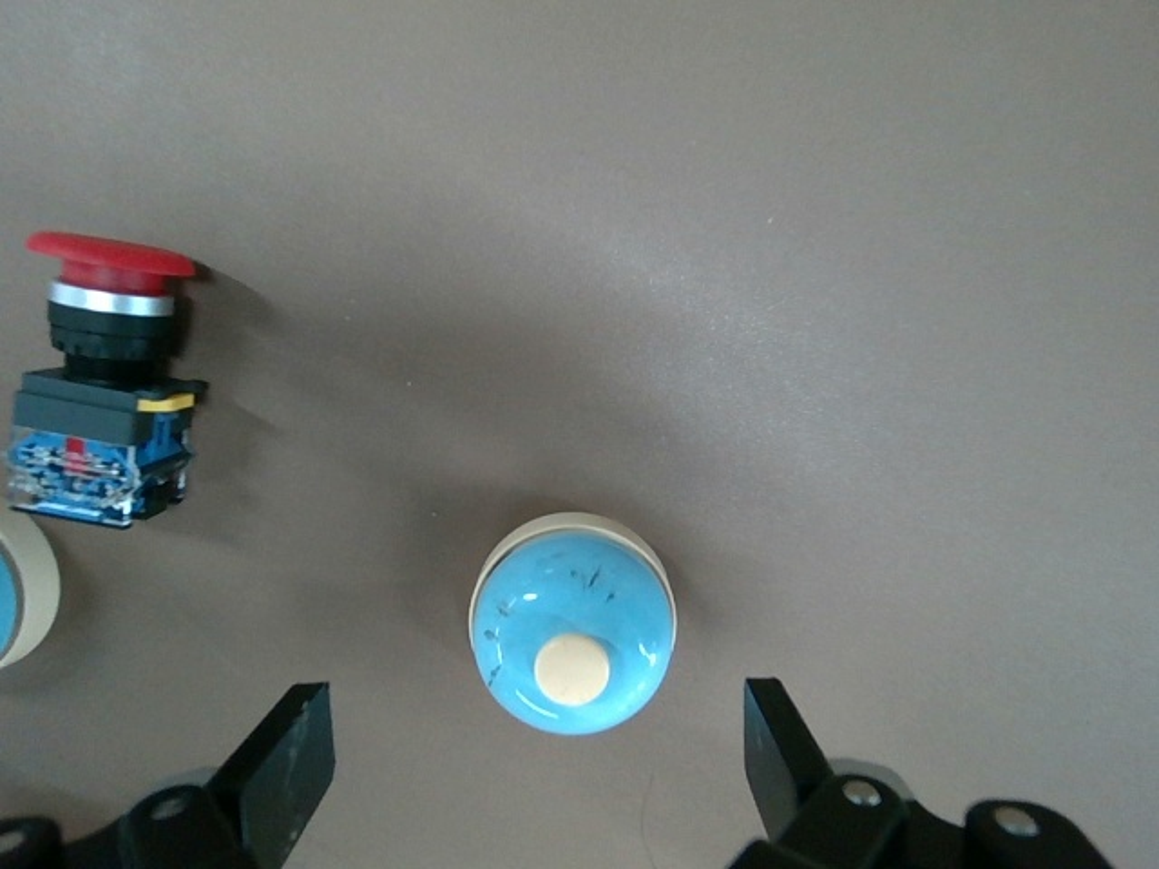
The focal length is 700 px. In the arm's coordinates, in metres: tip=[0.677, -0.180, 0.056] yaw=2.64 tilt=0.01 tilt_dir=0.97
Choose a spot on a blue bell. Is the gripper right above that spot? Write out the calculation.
Blue bell: pixel (574, 625)
Going straight down, the gripper lands at: (541, 654)
Error right in the picture ≈ 0.009 m
Error up in the picture ≈ 0.007 m
Picture right, in the arm's axes = (cos(yaw), sin(yaw)) = (cos(2.64), sin(2.64)) = (-0.877, 0.481)
Picture up, in the arm's axes = (-sin(yaw), cos(yaw)) = (-0.481, -0.877)
Move = error right · picture right + error up · picture up = 0.009 · (-0.877, 0.481) + 0.007 · (-0.481, -0.877) = (-0.011, -0.002) m
New position = tip + move = (0.677, -0.180) + (-0.011, -0.002) = (0.666, -0.182) m
Distance to move = √((-0.011)² + (-0.002)²) = 0.011 m
Lined up (within 0.02 m)? 0.011 < 0.02, so yes
